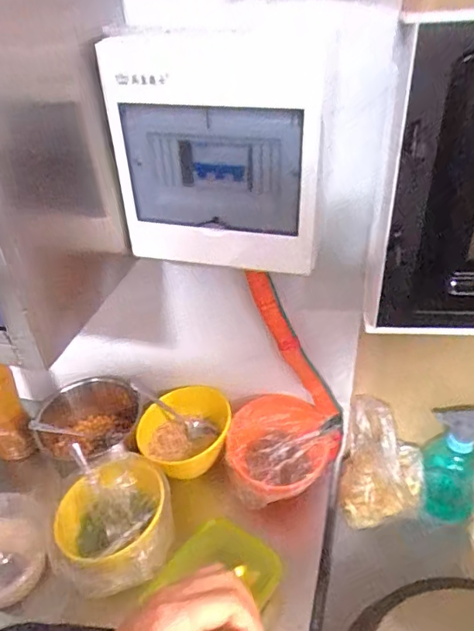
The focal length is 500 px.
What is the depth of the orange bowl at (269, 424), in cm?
71.1
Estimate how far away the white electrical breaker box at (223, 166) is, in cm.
47.5
